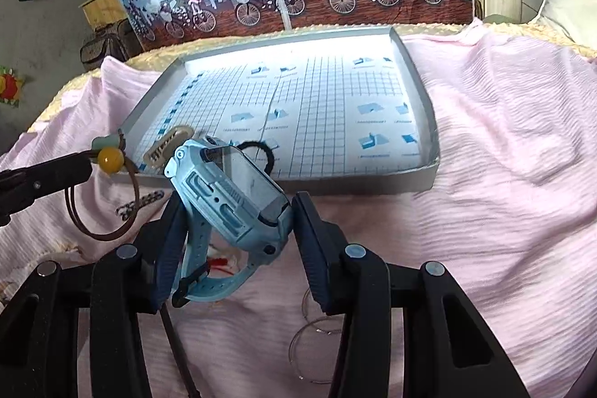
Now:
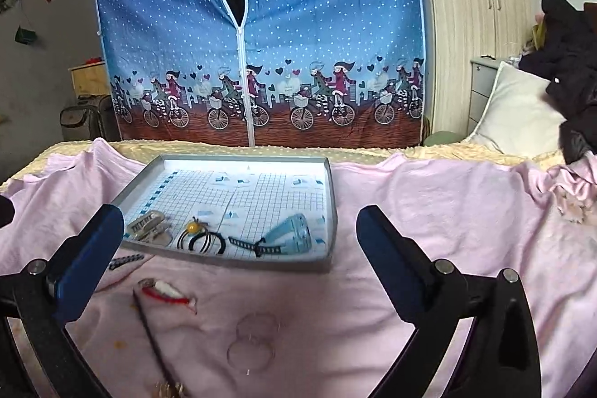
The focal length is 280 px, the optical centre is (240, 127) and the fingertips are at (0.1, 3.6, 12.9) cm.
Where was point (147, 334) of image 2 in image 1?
[166, 324]
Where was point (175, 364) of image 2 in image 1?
[207, 375]
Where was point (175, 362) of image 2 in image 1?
[207, 371]
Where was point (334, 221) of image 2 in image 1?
[424, 108]
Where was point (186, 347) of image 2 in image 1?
[226, 343]
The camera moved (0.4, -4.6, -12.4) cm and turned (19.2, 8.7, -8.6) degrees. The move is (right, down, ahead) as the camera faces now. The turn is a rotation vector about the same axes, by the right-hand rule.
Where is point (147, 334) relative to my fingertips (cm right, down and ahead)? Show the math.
In image 1: (166, 324)
Lens distortion: too large to triangulate
Depth by eye ≈ 21.3 cm
Right of the camera ≈ -9.4 cm
Down from the camera ≈ 20.8 cm
From the fingertips = (right, down, depth) - fingertips = (-9.4, 20.8, 21.3) - (0.1, 3.6, 12.9) = (-9.5, 17.2, 8.4) cm
Between the fingers? no
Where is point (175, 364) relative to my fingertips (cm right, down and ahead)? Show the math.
In image 1: (207, 375)
Lens distortion: large, but it has little effect on this depth
Corrected for the turn = (207, 375) rotated by (-19.2, -8.7, 8.6) degrees = (61, 634)
Disparity in y = 634 - 364 = 270 px
Pixels from centre = 634 - 127 = 507 px
Depth = (focal length · move down - pixels from centre · move ahead) / disparity = (280 · (-4.6) - 507 · (-12.4)) / 270 = (-1288 - (-6286.8)) / 270 = 4998.8 / 270 = 18.5 cm
Right of the camera ≈ -6.1 cm
Down from the camera ≈ 22.0 cm
From the fingertips = (right, down, depth) - fingertips = (-6.1, 22.0, 18.5) - (0.1, 3.6, 12.9) = (-6.2, 18.4, 5.6) cm
Between the fingers? no
